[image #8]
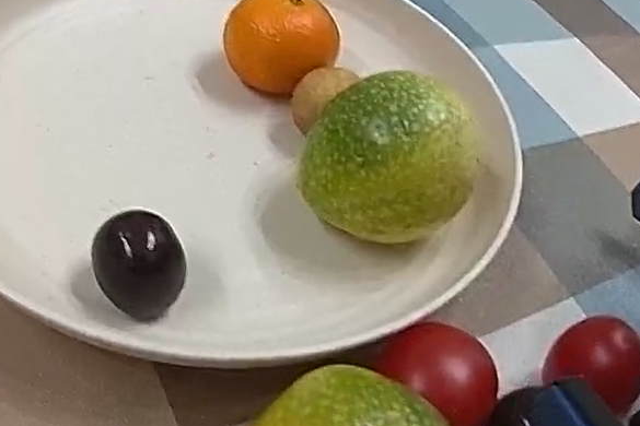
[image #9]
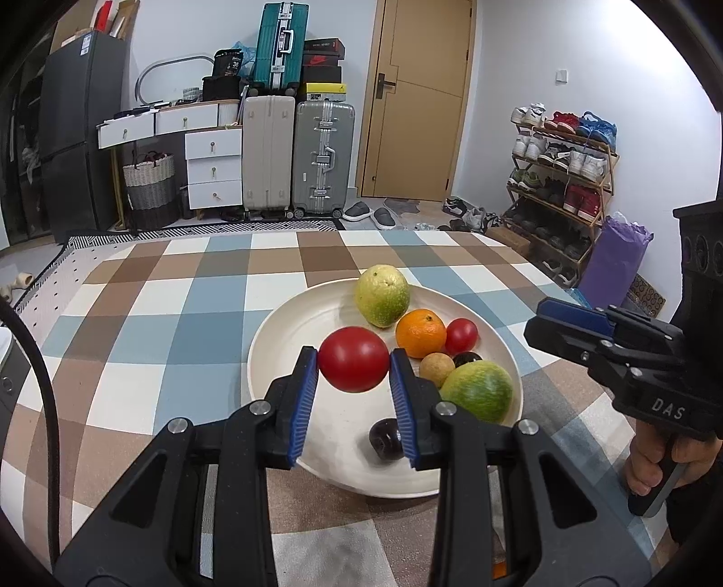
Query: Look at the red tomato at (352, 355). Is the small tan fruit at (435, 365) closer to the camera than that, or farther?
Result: farther
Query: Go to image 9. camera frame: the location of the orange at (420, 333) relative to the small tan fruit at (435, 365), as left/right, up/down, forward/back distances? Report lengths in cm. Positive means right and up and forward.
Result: -0.7, 2.0, 1.8
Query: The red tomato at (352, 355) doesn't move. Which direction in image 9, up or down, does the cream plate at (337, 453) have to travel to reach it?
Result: up
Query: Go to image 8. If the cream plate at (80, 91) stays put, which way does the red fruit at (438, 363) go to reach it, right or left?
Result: left
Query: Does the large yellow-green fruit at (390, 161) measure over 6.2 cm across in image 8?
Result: No
